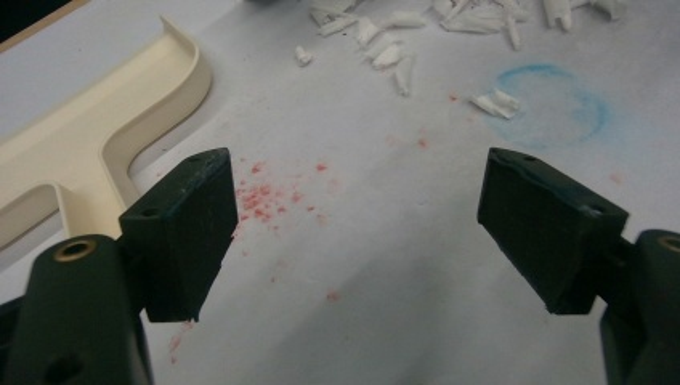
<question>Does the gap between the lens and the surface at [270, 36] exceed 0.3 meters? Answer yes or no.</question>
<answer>No.</answer>
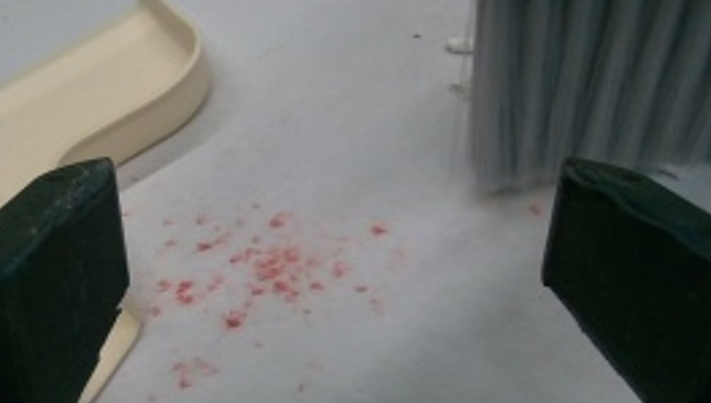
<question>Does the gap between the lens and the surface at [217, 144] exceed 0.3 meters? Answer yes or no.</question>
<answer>No.</answer>
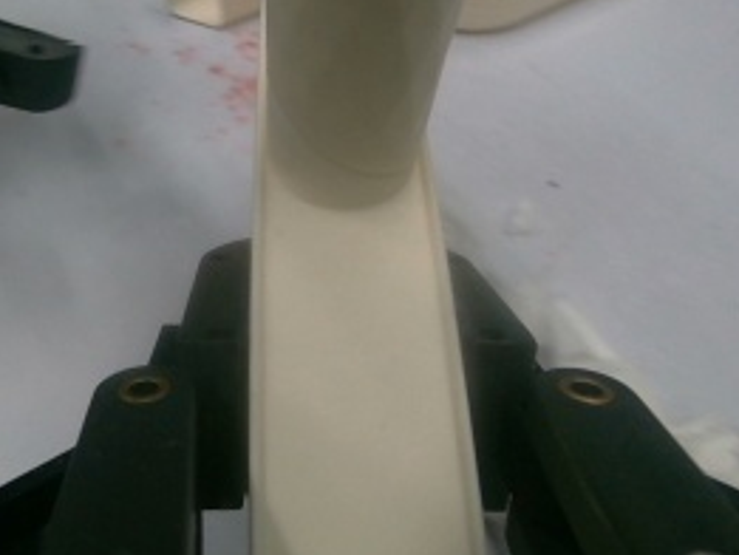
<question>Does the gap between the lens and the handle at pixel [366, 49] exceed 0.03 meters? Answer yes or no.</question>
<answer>Yes.</answer>
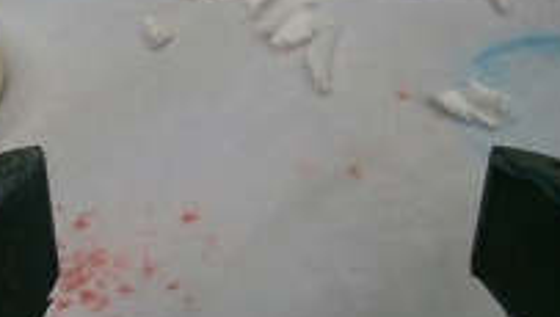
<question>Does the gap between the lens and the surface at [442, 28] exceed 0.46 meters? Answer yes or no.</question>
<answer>No.</answer>
